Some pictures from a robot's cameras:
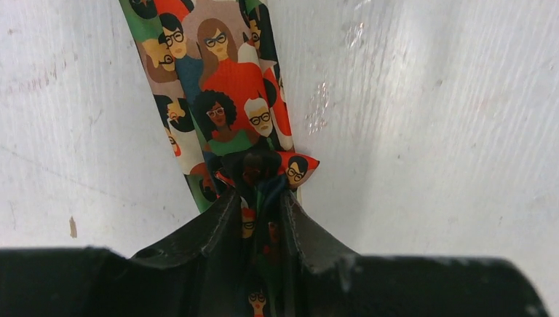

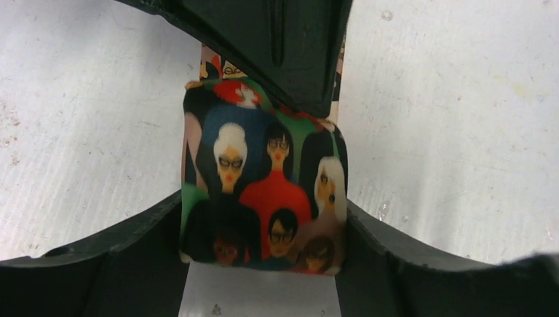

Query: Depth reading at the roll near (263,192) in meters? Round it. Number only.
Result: 0.10
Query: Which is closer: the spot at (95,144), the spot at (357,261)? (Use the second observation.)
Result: spot at (357,261)
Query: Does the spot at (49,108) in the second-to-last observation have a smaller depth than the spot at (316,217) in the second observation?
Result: nope
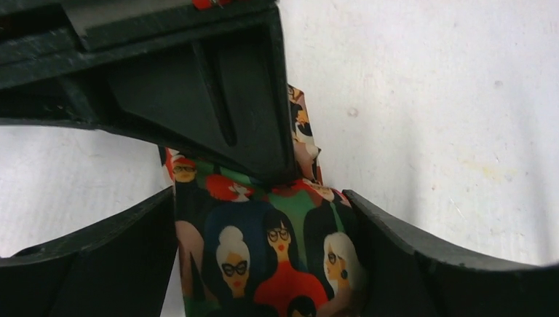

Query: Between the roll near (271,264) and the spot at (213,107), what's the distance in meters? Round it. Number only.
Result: 0.05
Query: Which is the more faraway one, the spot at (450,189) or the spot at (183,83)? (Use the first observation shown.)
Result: spot at (450,189)
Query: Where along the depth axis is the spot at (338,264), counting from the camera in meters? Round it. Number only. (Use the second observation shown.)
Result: 0.11
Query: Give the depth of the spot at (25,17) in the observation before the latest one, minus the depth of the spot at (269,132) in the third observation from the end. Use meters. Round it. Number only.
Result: 0.03
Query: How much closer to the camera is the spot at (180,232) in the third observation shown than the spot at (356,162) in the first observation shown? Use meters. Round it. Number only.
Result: 0.05
